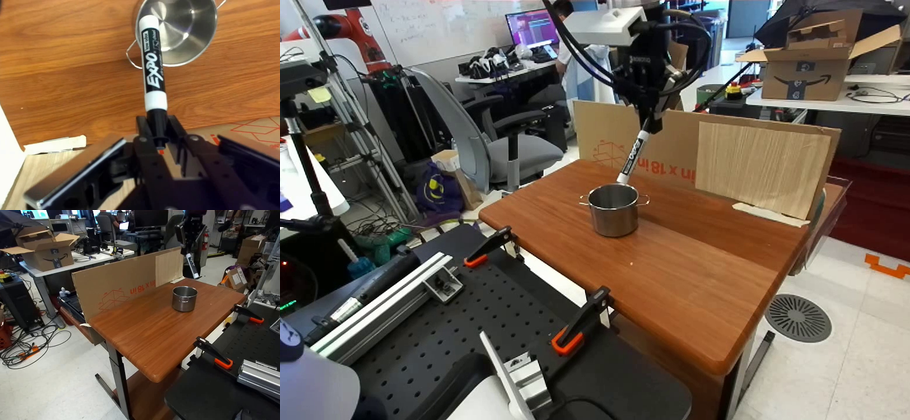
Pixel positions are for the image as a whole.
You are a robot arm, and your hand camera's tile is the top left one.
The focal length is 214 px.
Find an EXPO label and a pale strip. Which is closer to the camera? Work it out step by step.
EXPO label: at (152, 64), depth: about 17.6 cm
Pale strip: at (56, 145), depth: about 39.7 cm
Compare the depths: 17.6 < 39.7
Answer: EXPO label
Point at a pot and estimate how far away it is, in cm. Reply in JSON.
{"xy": [188, 43], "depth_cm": 29.2}
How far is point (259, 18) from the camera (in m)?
0.309
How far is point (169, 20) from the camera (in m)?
0.295
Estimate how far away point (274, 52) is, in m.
0.332
